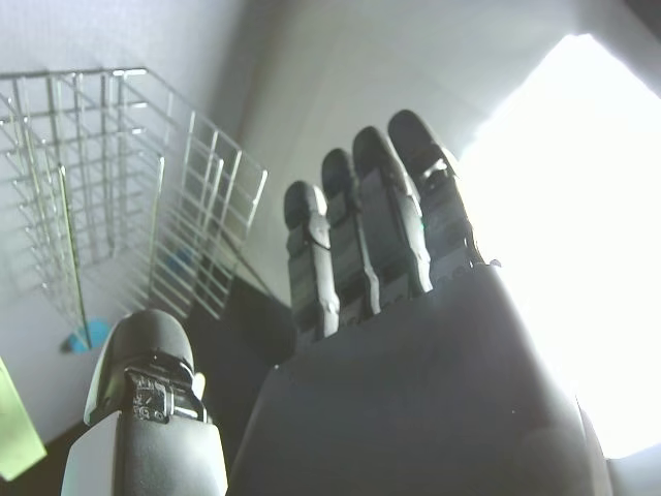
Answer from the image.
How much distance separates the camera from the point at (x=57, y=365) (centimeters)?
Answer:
50.1
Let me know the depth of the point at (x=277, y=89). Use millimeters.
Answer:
420
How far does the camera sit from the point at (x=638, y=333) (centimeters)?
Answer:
42.5
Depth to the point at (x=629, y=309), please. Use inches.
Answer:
16.3
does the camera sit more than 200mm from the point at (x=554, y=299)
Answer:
Yep.
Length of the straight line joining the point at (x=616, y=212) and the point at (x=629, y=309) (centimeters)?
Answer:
13.7
